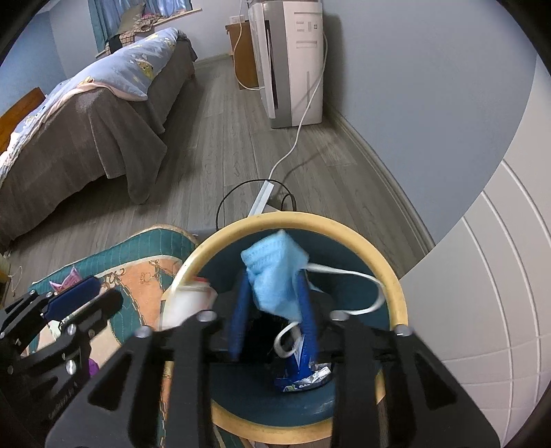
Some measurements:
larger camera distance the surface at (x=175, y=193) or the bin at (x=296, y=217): surface at (x=175, y=193)
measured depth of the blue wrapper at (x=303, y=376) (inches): 10
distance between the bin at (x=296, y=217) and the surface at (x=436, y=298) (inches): 9
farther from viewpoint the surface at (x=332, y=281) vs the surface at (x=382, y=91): surface at (x=382, y=91)
